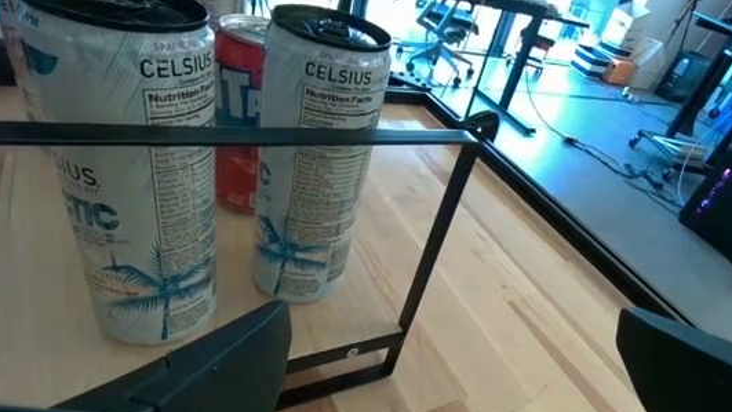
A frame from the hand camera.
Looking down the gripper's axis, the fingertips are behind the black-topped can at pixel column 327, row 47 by 10.4 cm.
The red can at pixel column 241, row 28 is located 24.6 cm from the end effector's fingertips.
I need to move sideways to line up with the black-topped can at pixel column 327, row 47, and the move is 5.0 cm to the left.
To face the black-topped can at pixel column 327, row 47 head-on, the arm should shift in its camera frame up.
